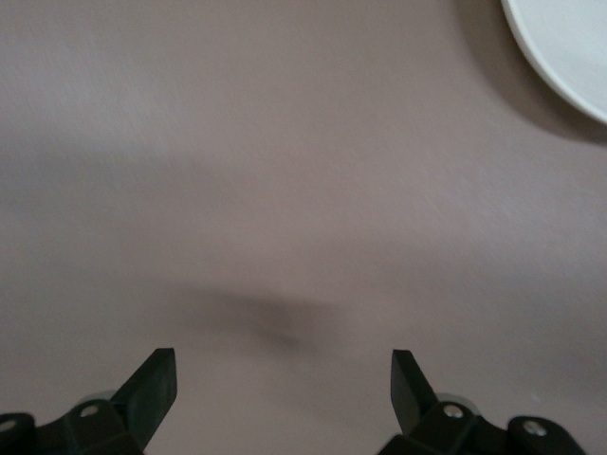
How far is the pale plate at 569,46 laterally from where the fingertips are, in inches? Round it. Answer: 6 in to the right
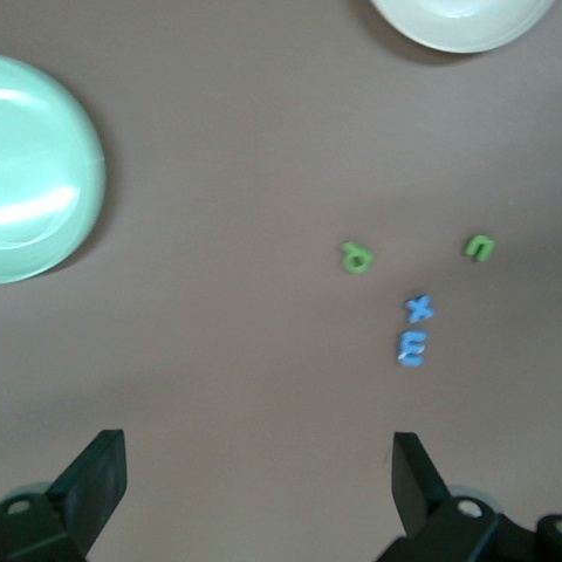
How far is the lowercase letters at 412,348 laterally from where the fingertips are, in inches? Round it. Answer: 6 in to the right
